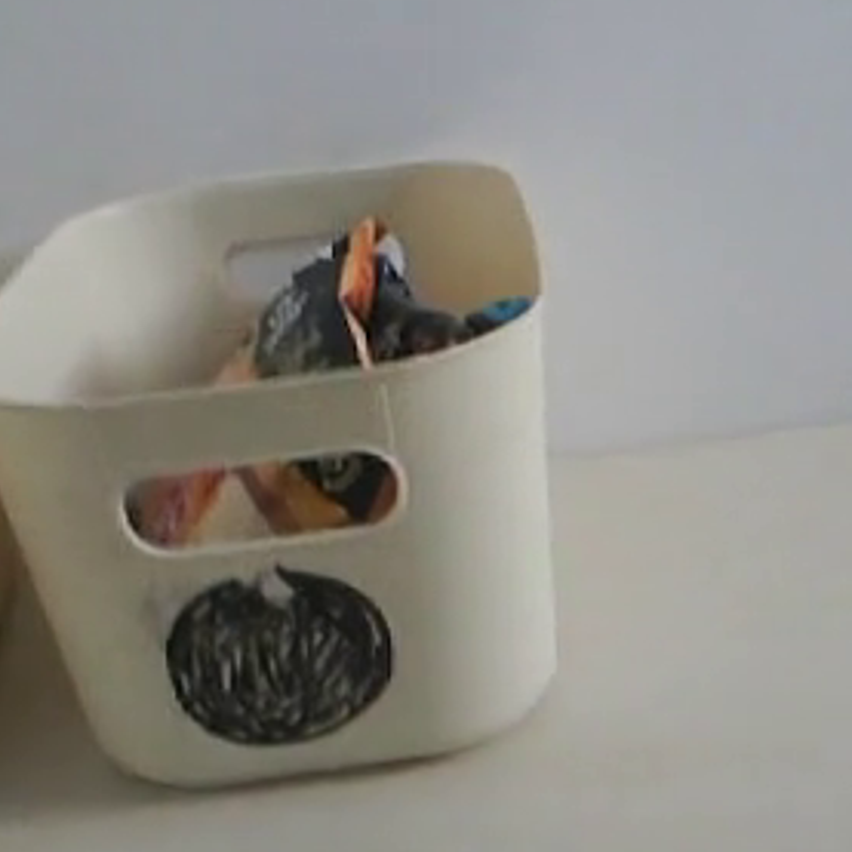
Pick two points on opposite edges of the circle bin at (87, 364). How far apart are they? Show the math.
Real size ≈ 15.6 cm
Edges: (11, 514), (541, 438)
Size in the image = √((541 - 11)² + (514 - 438)²) = 535 px
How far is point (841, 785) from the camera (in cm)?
45.3
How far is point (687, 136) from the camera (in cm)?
62.1
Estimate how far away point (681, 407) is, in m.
0.68
